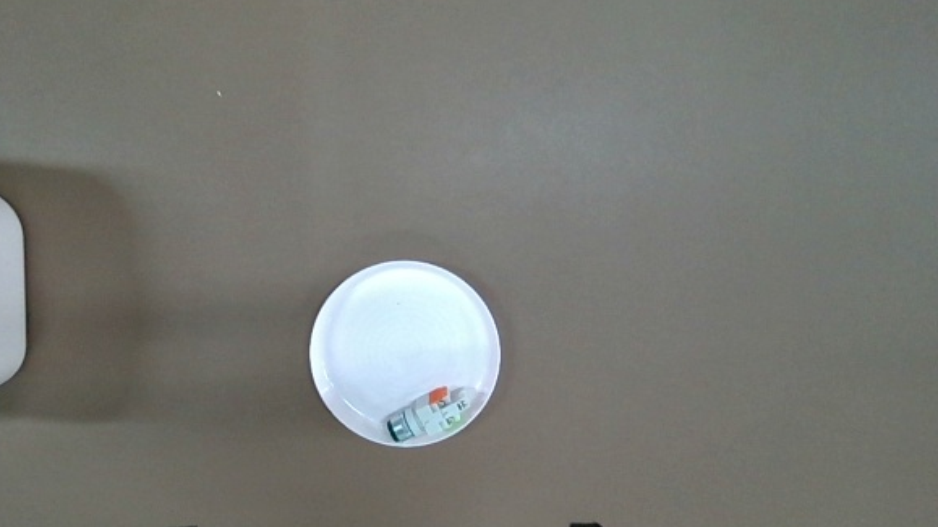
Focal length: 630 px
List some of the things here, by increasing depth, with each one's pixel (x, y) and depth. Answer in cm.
1. small white bottle: [441, 411], 61.6 cm
2. white round plate: [392, 333], 61.8 cm

